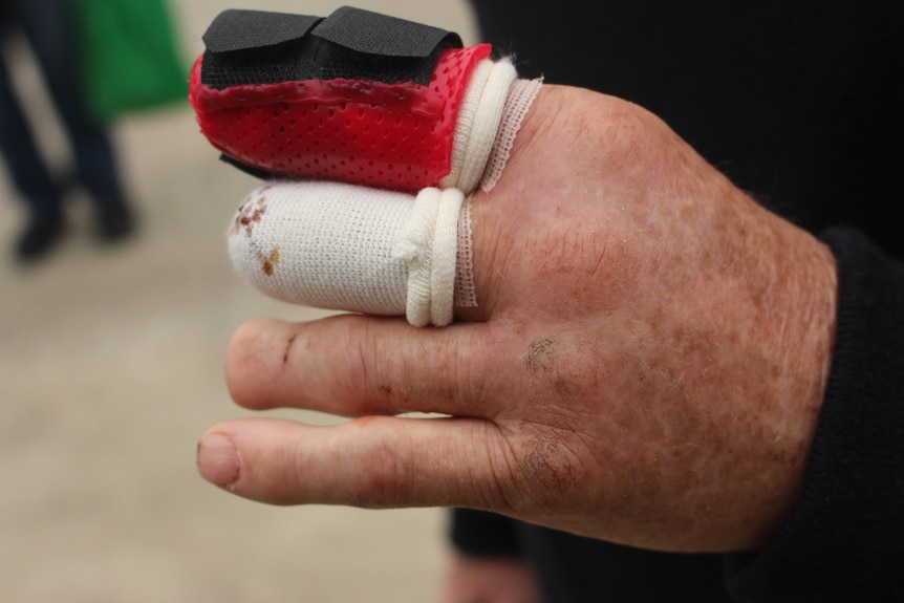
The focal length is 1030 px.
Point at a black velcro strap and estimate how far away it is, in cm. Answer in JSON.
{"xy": [383, 34], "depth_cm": 22.4}
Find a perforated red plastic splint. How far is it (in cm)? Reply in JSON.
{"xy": [339, 121], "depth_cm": 22.5}
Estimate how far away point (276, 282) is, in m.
0.238
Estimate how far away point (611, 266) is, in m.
0.221
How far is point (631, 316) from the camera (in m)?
0.222
